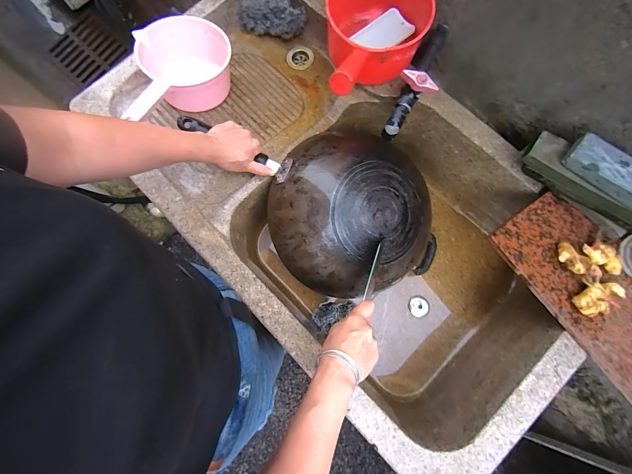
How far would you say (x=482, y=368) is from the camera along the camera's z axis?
56.4 centimetres

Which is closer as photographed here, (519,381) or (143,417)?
(143,417)

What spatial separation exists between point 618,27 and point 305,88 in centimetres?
50.9

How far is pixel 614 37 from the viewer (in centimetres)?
36.0

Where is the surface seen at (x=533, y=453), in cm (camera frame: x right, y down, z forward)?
(84.1, 83.8, 113.1)

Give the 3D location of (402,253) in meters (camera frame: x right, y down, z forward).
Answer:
(0.164, 0.031, 0.550)

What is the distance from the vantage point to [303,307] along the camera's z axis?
2.303ft

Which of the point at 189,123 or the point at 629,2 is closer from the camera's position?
the point at 629,2

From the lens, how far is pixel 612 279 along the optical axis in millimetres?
472

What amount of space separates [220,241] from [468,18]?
57.3cm

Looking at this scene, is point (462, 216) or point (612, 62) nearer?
point (612, 62)

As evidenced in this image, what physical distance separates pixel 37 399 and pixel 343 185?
1.433 ft

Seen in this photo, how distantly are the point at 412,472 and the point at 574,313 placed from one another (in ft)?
1.170

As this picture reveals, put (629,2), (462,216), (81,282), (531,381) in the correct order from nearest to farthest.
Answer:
1. (81,282)
2. (629,2)
3. (531,381)
4. (462,216)

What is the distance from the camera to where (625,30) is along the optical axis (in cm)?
34.9

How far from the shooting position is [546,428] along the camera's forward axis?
1.079m

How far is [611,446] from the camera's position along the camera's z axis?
0.903 metres

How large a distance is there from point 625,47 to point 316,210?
0.445 meters

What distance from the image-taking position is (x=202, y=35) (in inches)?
24.52

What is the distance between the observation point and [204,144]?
47.1cm

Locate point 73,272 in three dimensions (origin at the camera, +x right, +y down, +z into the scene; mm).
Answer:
(-146, 22, 175)

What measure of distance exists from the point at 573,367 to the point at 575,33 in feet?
1.610

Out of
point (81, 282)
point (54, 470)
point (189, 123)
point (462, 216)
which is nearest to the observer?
point (54, 470)
